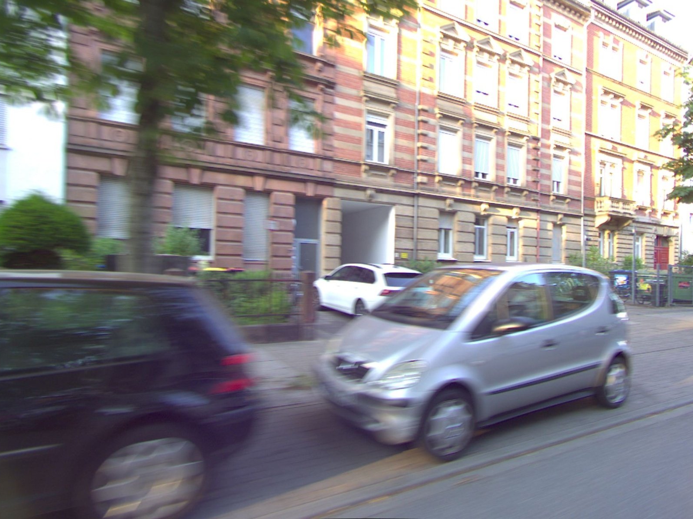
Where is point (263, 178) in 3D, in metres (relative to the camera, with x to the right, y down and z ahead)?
(-2.86, -2.72, 15.14)

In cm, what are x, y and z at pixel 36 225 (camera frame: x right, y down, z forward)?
(-508, -53, 734)

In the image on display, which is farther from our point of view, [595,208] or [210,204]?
[595,208]

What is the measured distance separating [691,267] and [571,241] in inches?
251

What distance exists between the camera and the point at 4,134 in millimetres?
12016

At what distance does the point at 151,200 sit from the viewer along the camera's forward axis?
4605mm

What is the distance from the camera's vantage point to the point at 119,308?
275cm

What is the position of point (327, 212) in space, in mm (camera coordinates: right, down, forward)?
(-709, -1726, 16272)

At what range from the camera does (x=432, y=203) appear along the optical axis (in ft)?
60.5

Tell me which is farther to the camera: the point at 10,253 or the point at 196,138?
the point at 10,253

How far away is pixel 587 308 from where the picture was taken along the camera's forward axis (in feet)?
15.0

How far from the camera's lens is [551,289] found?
426cm

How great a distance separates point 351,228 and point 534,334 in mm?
17393

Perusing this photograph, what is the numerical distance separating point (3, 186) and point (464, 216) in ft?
53.7

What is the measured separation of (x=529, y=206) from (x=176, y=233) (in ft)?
55.6

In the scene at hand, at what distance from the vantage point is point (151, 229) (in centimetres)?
464

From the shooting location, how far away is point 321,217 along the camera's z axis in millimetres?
16334

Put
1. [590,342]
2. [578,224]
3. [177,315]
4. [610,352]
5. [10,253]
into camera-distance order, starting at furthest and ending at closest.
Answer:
[578,224] > [10,253] > [610,352] > [590,342] > [177,315]

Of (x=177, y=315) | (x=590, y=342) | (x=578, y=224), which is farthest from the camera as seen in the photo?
(x=578, y=224)

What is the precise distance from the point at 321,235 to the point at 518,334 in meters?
12.9

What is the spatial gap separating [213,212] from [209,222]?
0.40 metres

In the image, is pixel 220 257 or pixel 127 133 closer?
pixel 127 133

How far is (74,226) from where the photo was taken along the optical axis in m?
7.79
